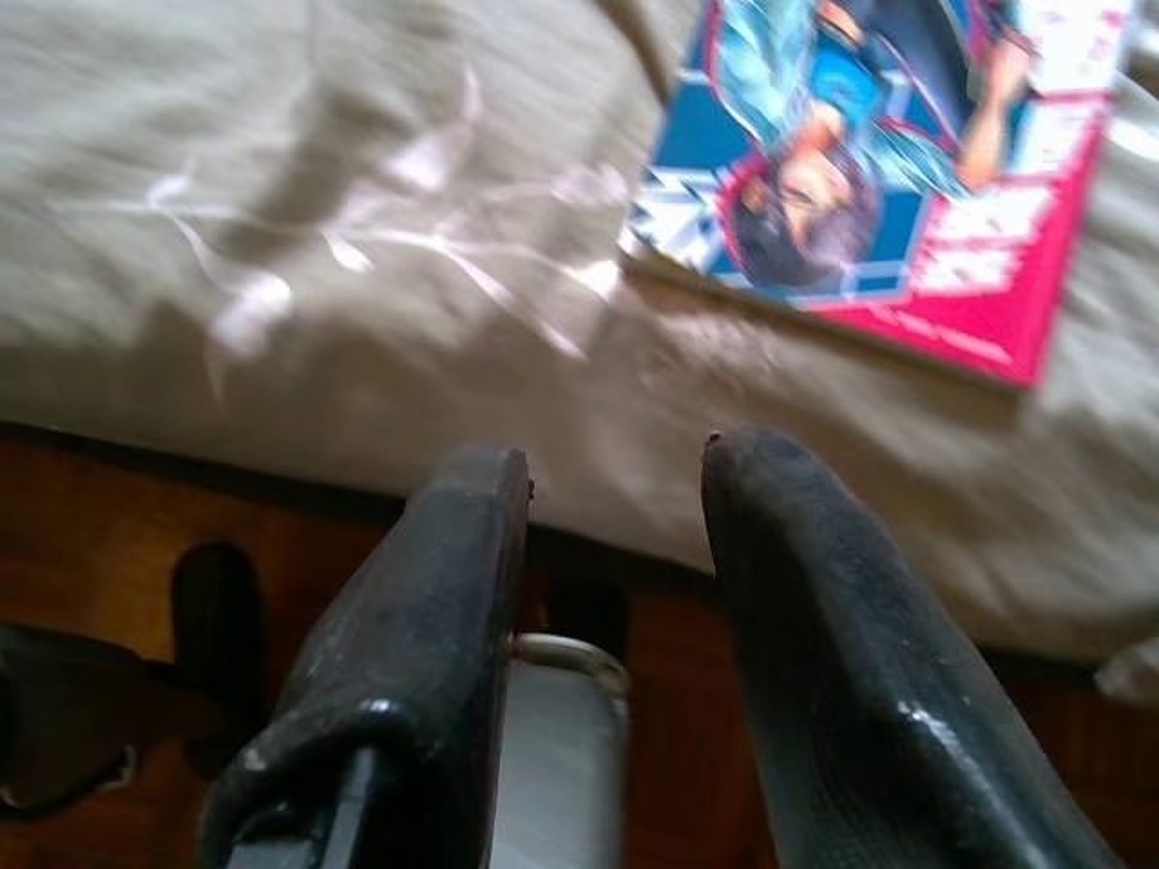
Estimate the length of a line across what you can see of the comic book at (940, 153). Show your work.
Physical size ≈ 15.0 cm
Opposite edges: (677, 75), (1085, 196)
Size in the image = √((1085 - 677)² + (196 - 75)²) = 426 px
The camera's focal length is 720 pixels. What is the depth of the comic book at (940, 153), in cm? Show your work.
Depth = focal length × physical size / size in the image = 720 × 15.0 / 426 = 25.4 cm
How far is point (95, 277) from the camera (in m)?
0.25
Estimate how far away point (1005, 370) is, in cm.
24.5
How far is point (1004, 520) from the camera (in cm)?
26.9
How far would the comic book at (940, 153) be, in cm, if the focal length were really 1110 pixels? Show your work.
Depth = focal length × physical size / size in the image = 1110 × 15.0 / 426 = 39.1 cm
